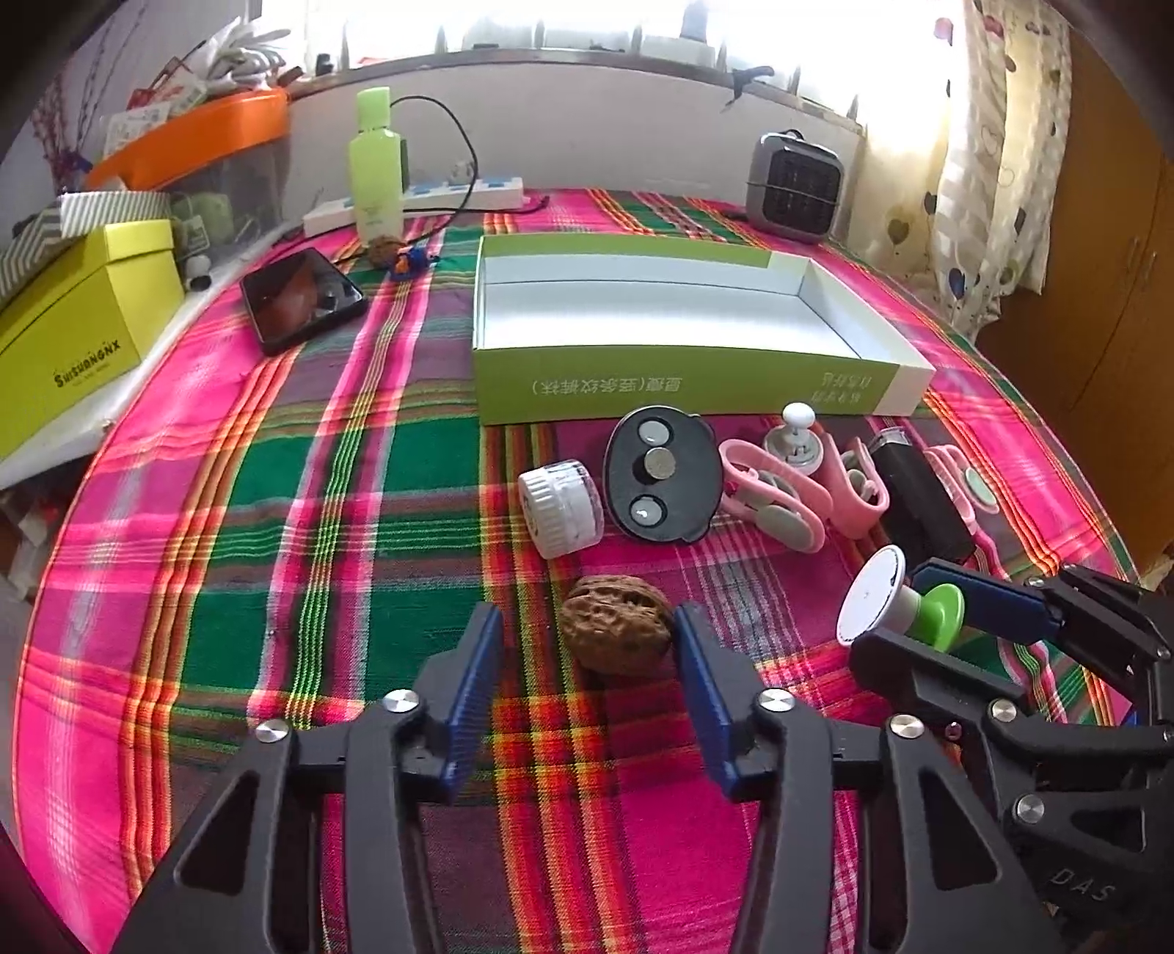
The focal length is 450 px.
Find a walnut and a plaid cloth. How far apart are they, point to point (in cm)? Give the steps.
Walnut: pixel (618, 632), depth: about 10.5 cm
Plaid cloth: pixel (293, 514), depth: about 14.5 cm
Difference across the image: about 12.2 cm
Depth difference = 14.5 - 10.5 = 4.0 cm
Straight-line distance = sqrt(difference across the image^2 + depth difference^2) = sqrt(12.2^2 + 4.0^2) = 12.8 cm
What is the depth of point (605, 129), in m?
0.500
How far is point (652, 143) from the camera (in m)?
0.524
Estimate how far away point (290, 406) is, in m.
0.184
